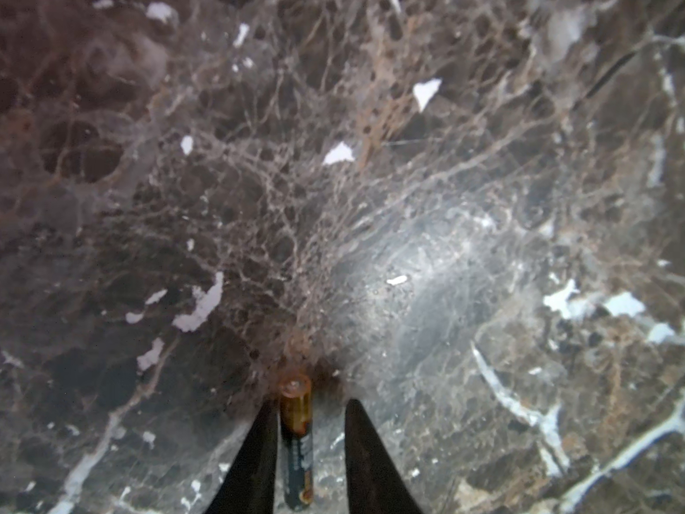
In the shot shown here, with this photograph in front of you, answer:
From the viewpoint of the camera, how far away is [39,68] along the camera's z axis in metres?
0.062

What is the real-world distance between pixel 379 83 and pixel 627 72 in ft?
0.239

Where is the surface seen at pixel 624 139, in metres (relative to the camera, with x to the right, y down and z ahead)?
(0.084, -0.033, 0.099)

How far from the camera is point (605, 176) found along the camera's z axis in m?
0.101

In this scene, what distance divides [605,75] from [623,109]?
0.039 ft

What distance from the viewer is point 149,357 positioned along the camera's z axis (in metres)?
0.086

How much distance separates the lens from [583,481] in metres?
0.136

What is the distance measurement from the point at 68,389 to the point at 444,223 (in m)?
0.125

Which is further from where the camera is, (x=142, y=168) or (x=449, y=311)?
(x=449, y=311)

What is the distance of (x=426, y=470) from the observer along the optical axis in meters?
0.119

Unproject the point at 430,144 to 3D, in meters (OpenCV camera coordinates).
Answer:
(0.024, -0.030, 0.087)

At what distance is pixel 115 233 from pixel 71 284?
0.020 m

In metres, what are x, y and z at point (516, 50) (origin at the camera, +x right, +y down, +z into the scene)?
(0.047, -0.053, 0.086)

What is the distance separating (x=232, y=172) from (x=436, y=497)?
0.444 ft

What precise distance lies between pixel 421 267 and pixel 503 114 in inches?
1.85

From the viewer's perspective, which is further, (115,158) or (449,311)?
(449,311)

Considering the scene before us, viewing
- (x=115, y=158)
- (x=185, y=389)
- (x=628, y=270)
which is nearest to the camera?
(x=115, y=158)

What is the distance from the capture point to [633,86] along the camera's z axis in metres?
0.095

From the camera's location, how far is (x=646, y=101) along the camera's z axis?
0.320ft

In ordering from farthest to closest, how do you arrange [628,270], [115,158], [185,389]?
1. [628,270]
2. [185,389]
3. [115,158]

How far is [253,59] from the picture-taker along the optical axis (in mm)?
72

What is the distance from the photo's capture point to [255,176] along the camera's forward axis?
0.079 metres

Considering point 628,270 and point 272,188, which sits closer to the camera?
point 272,188
